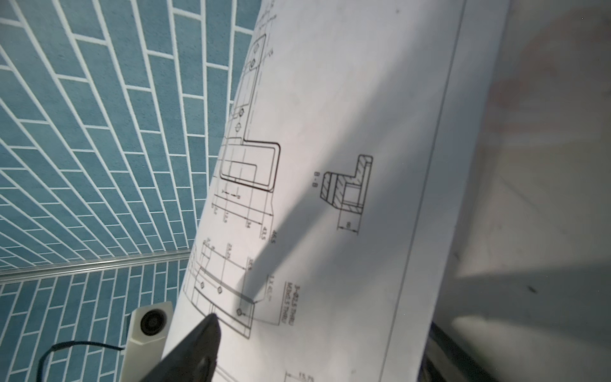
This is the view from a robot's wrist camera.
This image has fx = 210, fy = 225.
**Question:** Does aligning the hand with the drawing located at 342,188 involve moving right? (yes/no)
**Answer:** Yes.

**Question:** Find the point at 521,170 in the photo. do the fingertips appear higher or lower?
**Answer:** Lower.

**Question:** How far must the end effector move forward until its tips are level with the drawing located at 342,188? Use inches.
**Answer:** About 0.6 in.

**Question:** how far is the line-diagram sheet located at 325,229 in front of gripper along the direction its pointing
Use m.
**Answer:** Approx. 0.011 m.

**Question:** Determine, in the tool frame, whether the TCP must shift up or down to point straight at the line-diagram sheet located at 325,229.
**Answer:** Up.

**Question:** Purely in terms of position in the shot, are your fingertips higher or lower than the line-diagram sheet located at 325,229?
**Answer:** Lower.

